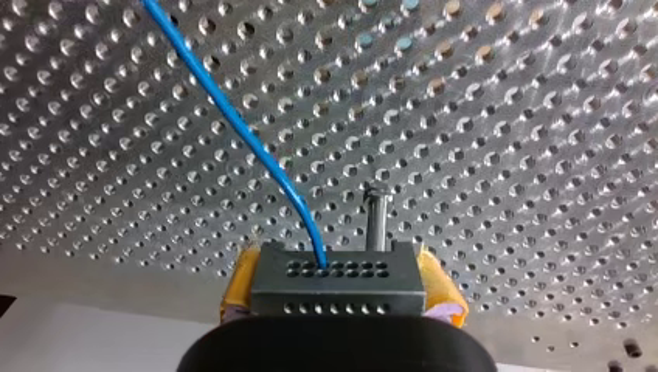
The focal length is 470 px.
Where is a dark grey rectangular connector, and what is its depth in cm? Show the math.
Position in the image: (368, 284)
Endpoints: (255, 278), (419, 278)
Size in the image = 419 - 255 = 164 px
Physical size ~ 4.0 cm
Distance from the camera = focal length * physical size / size in the image = 470 * 4.0 / 164 = 11.5 cm
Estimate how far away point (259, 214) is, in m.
0.320
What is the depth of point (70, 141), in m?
0.299
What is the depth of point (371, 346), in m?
0.079
